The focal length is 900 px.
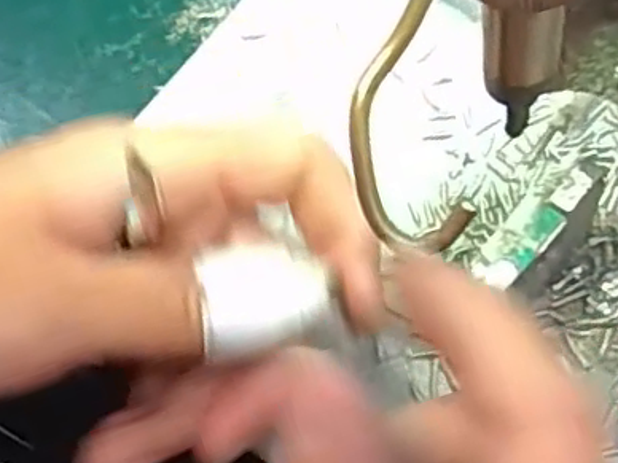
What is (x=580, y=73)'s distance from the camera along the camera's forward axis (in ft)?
0.558

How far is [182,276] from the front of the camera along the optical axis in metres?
0.179

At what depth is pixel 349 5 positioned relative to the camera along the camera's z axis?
0.287m

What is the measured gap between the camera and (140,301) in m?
0.175

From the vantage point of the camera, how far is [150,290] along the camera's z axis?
0.176m

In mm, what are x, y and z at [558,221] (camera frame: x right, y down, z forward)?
(54, -2, 190)

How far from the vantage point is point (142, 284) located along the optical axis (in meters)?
0.176

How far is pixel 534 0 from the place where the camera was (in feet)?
0.352

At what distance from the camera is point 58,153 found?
0.181 metres

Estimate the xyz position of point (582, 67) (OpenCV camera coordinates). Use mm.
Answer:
(52, -31, 169)

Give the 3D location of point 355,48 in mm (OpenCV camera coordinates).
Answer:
(15, -58, 291)

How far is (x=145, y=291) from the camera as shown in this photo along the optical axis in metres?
0.176
